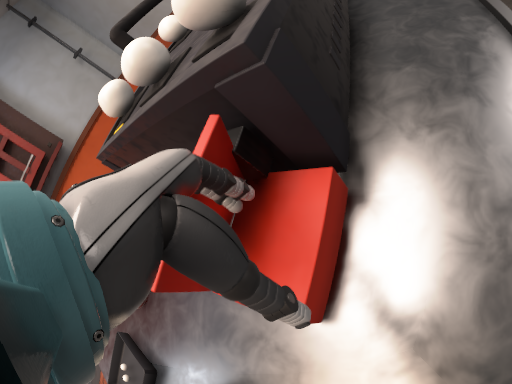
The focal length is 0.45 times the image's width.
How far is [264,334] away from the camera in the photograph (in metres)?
0.28

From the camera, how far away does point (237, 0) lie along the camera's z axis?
24.3 centimetres

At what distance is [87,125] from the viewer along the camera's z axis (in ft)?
8.88

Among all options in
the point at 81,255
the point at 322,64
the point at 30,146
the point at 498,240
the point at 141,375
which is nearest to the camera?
the point at 81,255

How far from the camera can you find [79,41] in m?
2.42

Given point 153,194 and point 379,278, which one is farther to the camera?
point 379,278

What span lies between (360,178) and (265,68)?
19.6cm

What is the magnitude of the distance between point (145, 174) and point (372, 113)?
1.153ft

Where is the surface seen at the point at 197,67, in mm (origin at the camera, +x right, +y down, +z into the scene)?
(-63, -133, 219)

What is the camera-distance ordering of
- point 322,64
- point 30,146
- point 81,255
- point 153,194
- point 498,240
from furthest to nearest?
point 30,146 → point 322,64 → point 498,240 → point 153,194 → point 81,255

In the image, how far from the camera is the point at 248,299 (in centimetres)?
10.4

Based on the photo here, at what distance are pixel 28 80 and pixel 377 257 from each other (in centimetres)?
418.0

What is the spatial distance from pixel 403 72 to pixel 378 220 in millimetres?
271

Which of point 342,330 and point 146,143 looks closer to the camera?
point 342,330

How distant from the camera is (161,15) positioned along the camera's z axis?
2235 millimetres

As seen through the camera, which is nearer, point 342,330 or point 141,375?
point 342,330

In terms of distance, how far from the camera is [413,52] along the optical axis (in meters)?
0.31

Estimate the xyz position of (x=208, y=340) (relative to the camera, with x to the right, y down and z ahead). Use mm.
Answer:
(-80, 250, 330)

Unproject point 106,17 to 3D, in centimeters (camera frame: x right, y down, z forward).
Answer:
(-221.4, -258.4, 223.5)

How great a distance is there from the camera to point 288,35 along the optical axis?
8.76 inches

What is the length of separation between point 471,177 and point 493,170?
0.03 meters

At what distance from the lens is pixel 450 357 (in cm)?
13.1

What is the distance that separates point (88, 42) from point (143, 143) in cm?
406.2
